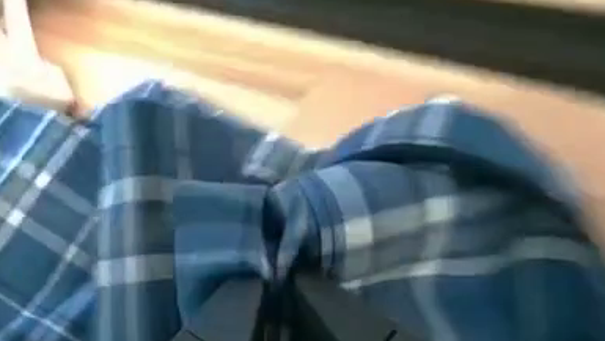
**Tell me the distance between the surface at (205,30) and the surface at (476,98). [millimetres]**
Around 141 mm.

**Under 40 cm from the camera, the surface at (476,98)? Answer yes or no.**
Yes

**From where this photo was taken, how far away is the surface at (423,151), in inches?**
About 5.5 in.

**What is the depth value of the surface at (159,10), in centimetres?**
It's roughly 28.6 cm from the lens.

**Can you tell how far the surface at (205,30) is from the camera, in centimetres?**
Looks like 26.4 cm.

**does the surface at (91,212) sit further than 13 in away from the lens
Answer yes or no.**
No

